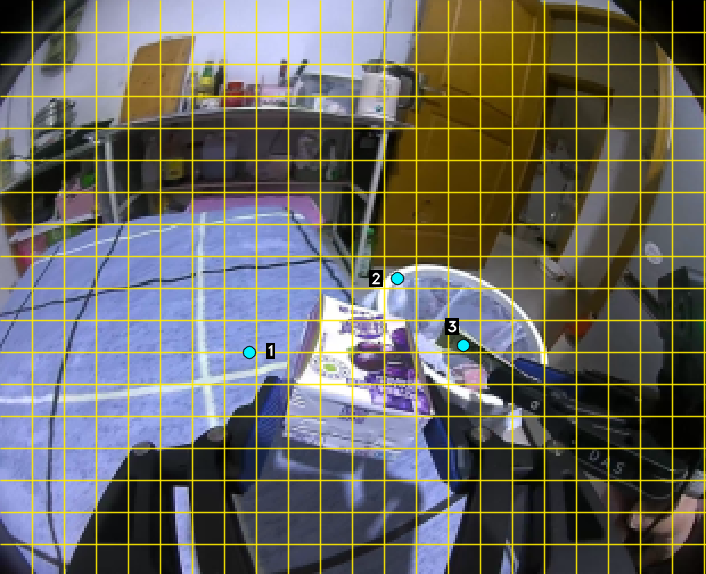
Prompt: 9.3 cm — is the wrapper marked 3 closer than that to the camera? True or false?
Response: False

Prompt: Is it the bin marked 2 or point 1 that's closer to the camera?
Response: Point 1

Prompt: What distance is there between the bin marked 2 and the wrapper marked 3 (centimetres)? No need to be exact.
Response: 20 cm

